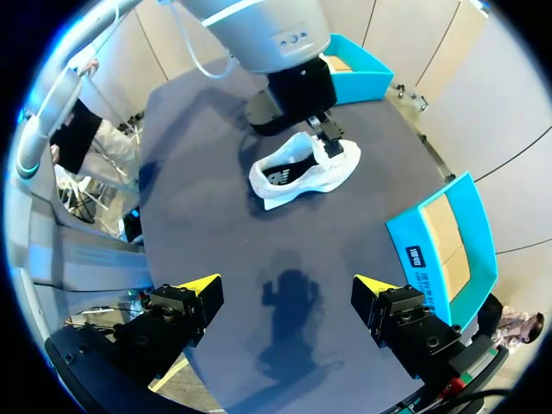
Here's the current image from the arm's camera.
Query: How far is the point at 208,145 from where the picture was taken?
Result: Around 48.1 centimeters.
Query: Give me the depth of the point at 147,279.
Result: Around 65.9 centimeters.
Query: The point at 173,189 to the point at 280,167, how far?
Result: Around 31.5 centimeters.
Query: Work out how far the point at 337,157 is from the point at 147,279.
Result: Around 96.9 centimeters.
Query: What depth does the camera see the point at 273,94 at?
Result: Around 17.9 centimeters.
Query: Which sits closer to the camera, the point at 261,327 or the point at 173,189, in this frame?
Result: The point at 261,327.
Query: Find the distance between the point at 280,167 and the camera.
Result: Around 40.9 centimeters.
